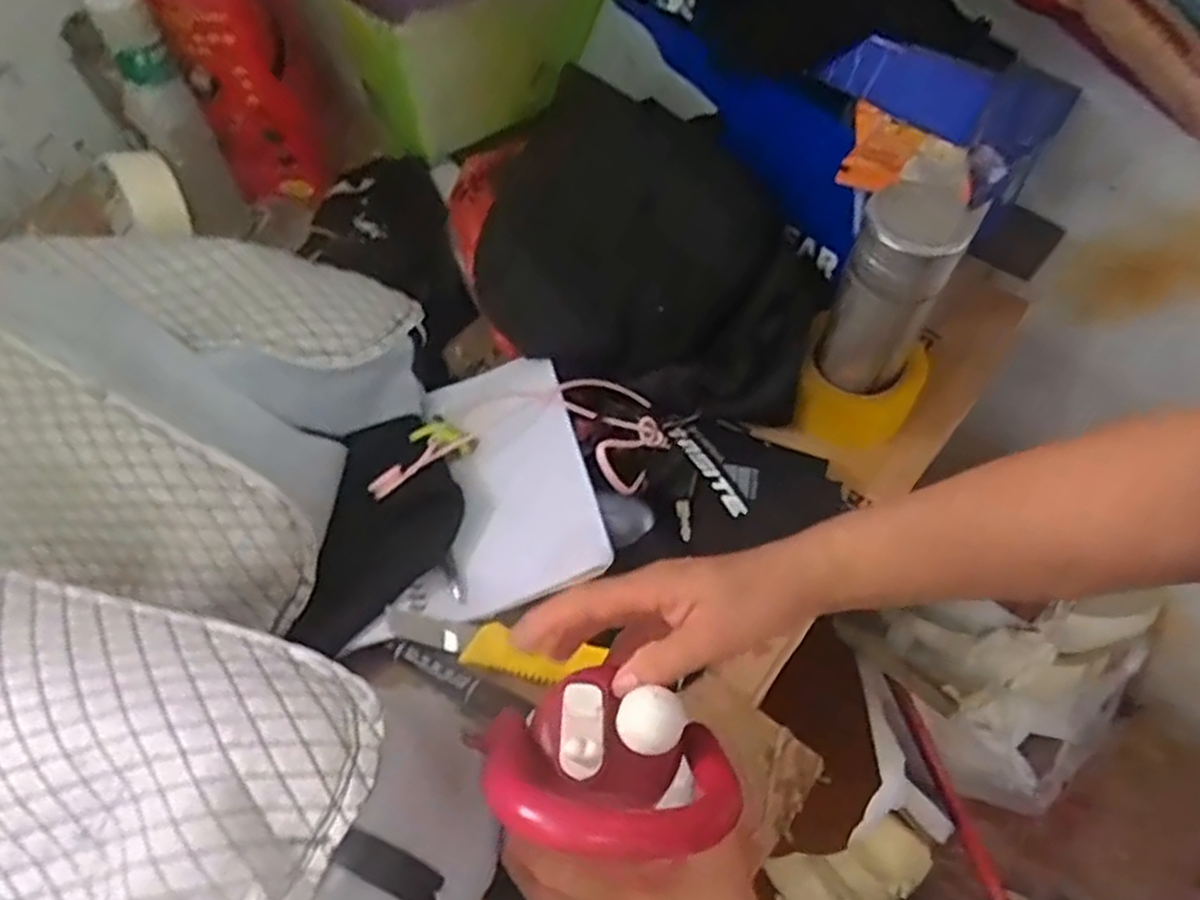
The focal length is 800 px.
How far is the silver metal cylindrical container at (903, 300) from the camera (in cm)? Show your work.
Endpoints: (939, 185), (837, 390)
Actual size ≈ 17.2 cm
Size in the image = √((939 − 837)² + (390 − 185)²) = 229 px
Depth = focal length × actual size / size in the image = 800 × 17.2 / 229 = 60.1 cm
